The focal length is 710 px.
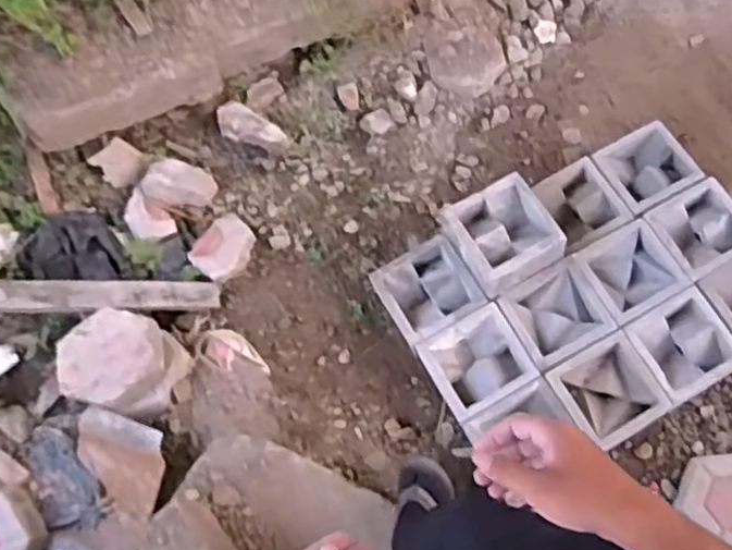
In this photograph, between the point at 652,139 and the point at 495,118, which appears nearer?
the point at 652,139

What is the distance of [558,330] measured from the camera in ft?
5.044

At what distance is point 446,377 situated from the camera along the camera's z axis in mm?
1532

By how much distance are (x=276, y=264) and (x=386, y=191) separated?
1.072 ft

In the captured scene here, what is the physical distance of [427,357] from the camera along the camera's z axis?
1554 mm

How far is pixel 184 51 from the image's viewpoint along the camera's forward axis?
66.85 inches

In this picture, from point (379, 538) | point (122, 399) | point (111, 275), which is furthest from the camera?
point (111, 275)

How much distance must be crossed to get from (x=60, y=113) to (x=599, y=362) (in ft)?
4.160

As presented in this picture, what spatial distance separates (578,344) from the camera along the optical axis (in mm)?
1499

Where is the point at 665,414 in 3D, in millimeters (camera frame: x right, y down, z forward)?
(642, 301, 1431)

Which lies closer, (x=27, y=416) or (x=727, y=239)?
(x=727, y=239)

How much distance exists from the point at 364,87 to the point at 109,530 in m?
1.186

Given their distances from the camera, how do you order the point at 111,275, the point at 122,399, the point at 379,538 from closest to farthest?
the point at 379,538 < the point at 122,399 < the point at 111,275

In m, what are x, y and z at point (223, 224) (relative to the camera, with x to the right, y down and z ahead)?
(-0.333, -0.120, 1.806)

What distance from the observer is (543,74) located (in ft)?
6.121

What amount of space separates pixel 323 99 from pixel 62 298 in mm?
769

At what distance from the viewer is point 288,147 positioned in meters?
1.861

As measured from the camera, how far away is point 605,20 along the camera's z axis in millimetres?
1886

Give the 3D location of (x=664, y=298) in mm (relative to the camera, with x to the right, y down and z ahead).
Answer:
(669, 53, 1500)

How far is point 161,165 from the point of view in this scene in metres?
1.823

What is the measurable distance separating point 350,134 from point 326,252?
0.330 m

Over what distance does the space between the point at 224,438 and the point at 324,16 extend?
101.7cm

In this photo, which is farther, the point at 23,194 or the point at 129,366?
the point at 23,194
